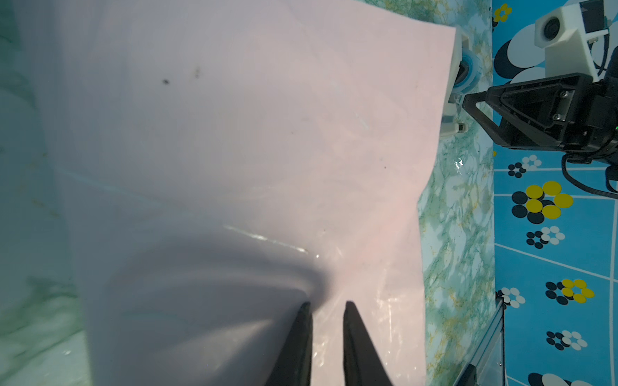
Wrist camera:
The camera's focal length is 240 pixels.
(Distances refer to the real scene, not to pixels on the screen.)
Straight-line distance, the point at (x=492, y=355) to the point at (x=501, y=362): 81 millimetres.
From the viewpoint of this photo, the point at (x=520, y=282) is 515 millimetres away.
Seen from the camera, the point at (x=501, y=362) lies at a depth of 546 millimetres.
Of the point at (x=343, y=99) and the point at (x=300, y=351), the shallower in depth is the point at (x=300, y=351).
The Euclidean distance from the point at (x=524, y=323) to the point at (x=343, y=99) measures 723 millimetres.
